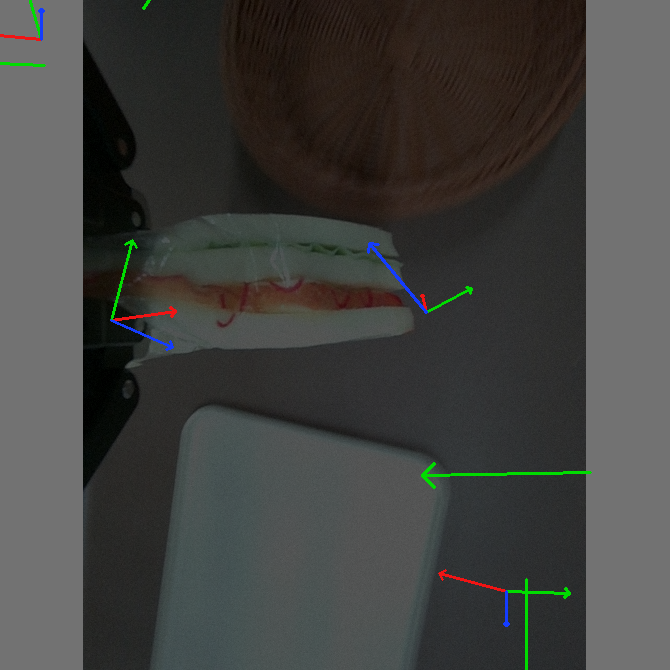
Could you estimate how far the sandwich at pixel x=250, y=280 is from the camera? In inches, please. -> About 5.2 inches.
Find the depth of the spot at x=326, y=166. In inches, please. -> About 13.8 inches.
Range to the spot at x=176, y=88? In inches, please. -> About 16.0 inches.
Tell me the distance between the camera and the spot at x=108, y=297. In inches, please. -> About 4.5 inches.
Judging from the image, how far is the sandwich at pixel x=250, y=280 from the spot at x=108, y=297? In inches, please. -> About 1.6 inches.
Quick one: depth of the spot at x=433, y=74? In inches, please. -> About 13.3 inches.
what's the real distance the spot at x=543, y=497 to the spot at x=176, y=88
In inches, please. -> About 20.6 inches.
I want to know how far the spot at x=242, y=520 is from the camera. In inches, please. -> About 16.3 inches.
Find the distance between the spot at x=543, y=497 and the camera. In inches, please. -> About 14.1 inches.
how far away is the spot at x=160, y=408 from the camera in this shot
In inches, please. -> About 16.9 inches.
